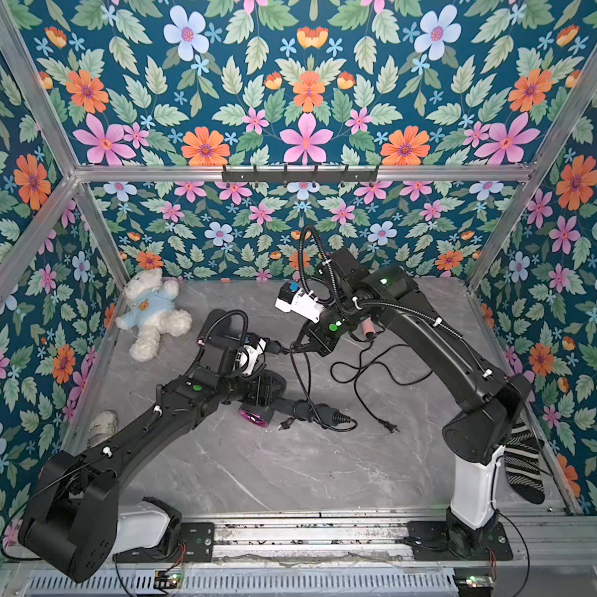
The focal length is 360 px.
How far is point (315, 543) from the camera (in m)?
0.762
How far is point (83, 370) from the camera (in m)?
1.033
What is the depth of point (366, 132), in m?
0.884
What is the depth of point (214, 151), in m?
0.917
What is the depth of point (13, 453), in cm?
77.7
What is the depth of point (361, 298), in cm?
54.6
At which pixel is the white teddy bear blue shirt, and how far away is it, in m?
(153, 310), 1.052 m
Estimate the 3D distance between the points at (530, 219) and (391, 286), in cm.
72.1
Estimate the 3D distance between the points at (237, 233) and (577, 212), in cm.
86.3
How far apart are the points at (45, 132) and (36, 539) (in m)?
0.854
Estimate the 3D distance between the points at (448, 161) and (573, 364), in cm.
58.1
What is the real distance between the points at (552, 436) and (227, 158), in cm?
108.8
